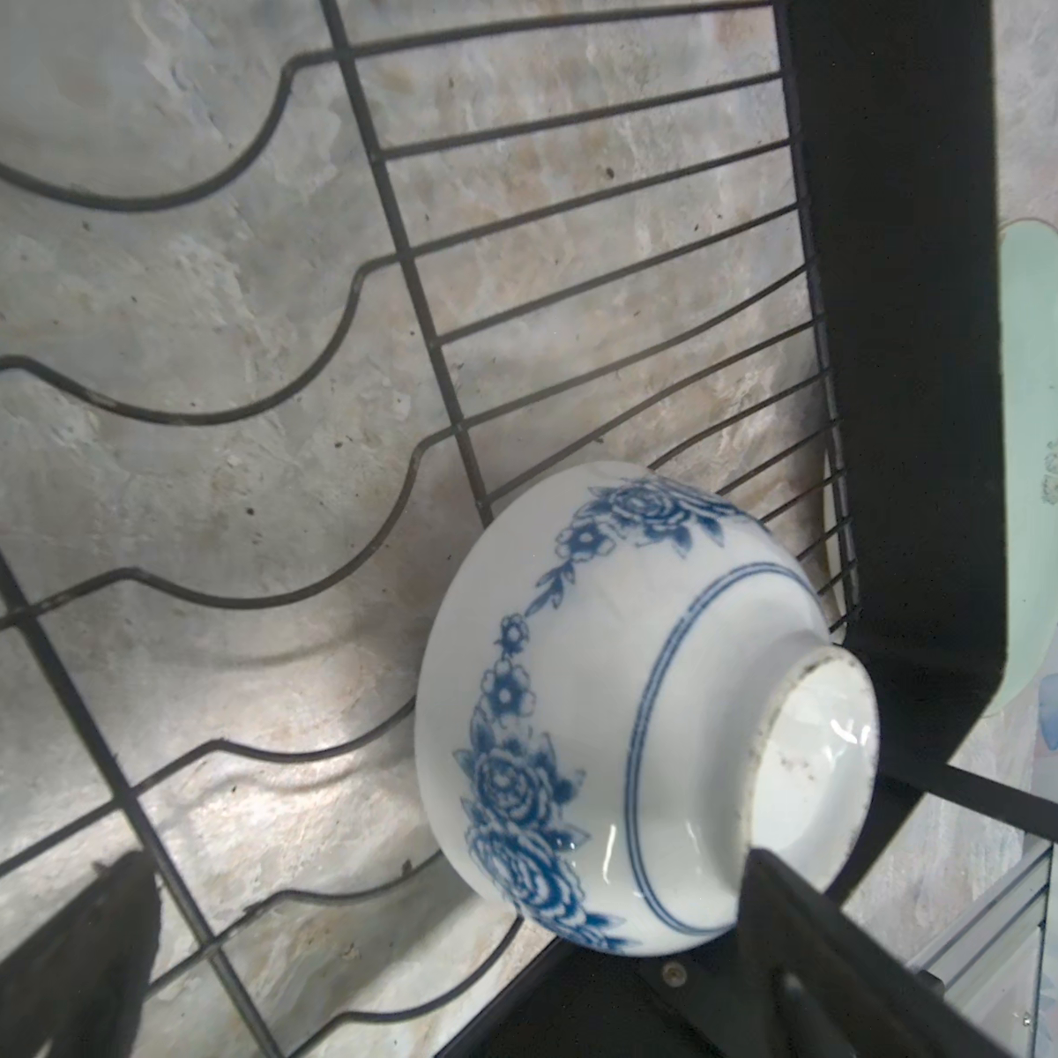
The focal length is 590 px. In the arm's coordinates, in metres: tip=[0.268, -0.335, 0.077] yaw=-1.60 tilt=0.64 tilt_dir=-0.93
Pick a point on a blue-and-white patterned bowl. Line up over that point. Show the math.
Blue-and-white patterned bowl: at (623, 715)
Going straight down, the gripper lands at: (313, 738)
Error right in the image ≈ 0.036 m
Error up in the image ≈ 0.020 m
Image right, in the arm's axes = (cos(yaw), sin(yaw)) = (cos(-1.60), sin(-1.60)) = (-0.029, -1.000)
Image up, in the arm's axes = (-sin(yaw), cos(yaw)) = (1.000, -0.029)
Move = error right × image right + error up × image up = 0.036 × (-0.029, -1.000) + 0.020 × (1.000, -0.029) = (0.019, -0.037) m
Target = tip + move = (0.268, -0.335) + (0.019, -0.037) = (0.287, -0.372) m
Distance to move = √(0.019² + (-0.037)²) = 0.042 m
Lined up already (within 0.02 m)? 0.042 ≥ 0.02, so no
